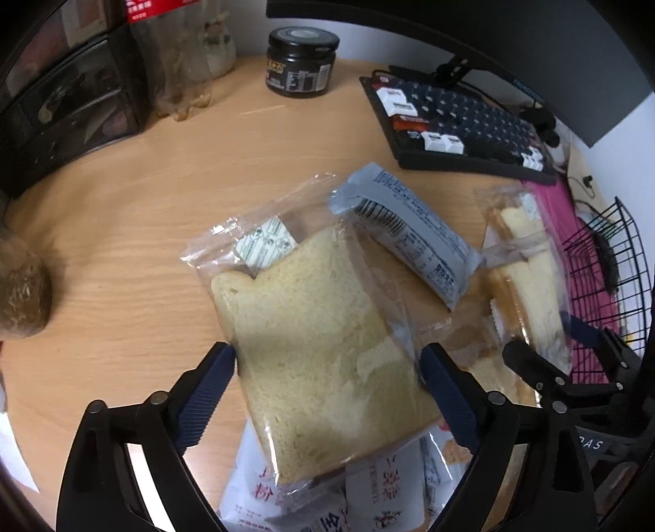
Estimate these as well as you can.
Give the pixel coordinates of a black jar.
[301, 61]
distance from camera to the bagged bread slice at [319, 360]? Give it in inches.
4.0 in
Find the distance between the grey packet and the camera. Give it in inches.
5.7 in
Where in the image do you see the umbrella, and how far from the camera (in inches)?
No umbrella in view, so I can't say.
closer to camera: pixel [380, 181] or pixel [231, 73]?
pixel [380, 181]
